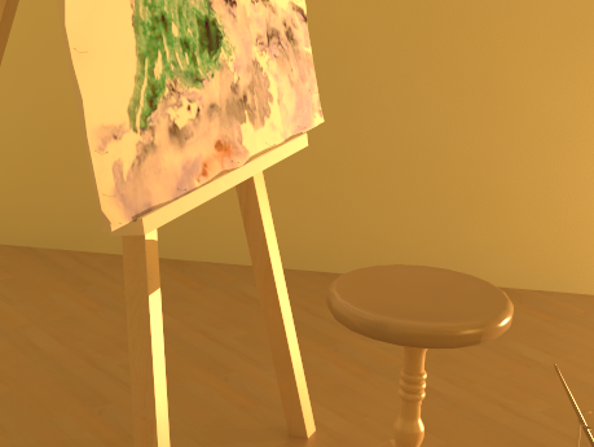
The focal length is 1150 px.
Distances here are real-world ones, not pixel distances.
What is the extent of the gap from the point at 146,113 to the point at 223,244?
6.61 feet

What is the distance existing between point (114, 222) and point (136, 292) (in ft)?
0.91

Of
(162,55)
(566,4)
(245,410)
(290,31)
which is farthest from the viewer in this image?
(566,4)

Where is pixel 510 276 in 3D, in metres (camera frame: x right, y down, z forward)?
(0.70, 0.17, 3.95)

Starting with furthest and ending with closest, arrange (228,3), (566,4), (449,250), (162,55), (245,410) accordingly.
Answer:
(449,250) → (566,4) → (245,410) → (228,3) → (162,55)

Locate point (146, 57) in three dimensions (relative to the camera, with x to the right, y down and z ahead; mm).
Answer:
(-269, -298, 2043)

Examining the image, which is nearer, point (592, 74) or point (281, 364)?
point (281, 364)

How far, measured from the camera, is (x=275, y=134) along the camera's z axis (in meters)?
2.54

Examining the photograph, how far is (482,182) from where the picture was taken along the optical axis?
3.87m

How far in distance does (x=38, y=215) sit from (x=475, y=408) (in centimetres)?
179

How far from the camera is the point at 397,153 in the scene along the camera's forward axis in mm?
3872

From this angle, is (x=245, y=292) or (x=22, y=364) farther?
(x=245, y=292)

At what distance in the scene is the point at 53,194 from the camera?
4.04 m

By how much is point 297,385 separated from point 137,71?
1041 millimetres

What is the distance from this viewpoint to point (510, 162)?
12.6 ft

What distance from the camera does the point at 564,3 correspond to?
12.1 feet

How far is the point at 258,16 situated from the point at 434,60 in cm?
137

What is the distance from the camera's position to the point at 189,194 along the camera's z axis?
213 centimetres

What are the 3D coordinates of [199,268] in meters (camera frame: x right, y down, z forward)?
(-0.34, 0.16, 3.98)

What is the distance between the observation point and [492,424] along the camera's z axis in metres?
2.97

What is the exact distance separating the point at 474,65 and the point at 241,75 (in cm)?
153

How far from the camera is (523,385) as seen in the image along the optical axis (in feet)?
10.5

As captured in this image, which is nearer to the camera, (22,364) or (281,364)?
(281,364)
